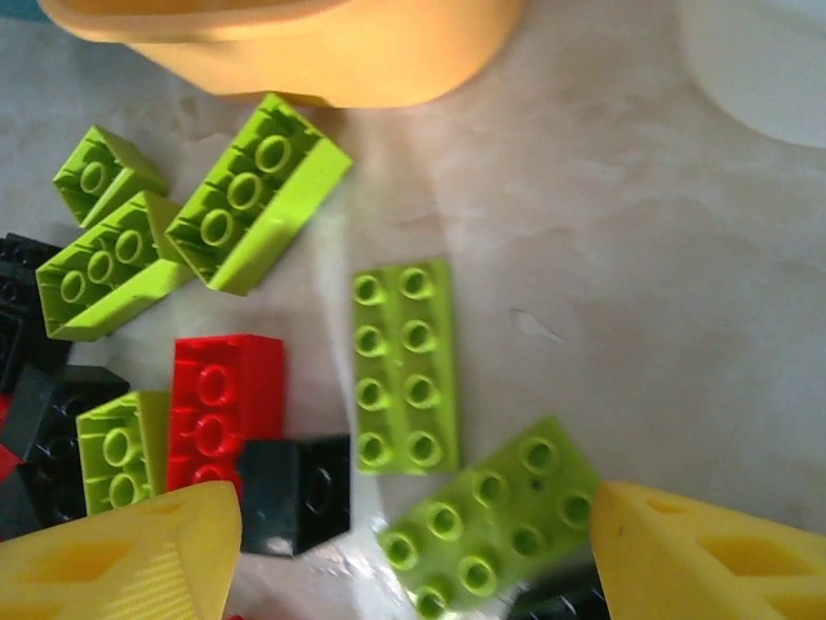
Input: In the gripper's frame, what is the left/right and up/down move toward the white container near (753,52)? Reply in plain English.
Output: 9.2 cm to the right and 7.7 cm up in the tool frame.
Input: How much further along its pointing direction must the tool tip go to reach the level of the eight-stud lime brick near (514,510)? Reply in plain English.
Output: Close to 3.0 cm.
Input: Tell me the horizontal and vertical moves to align the end effector with the eight-stud lime brick near (514,510). Reply in plain English.
Output: Shift it 2.7 cm to the right and 3.3 cm down.
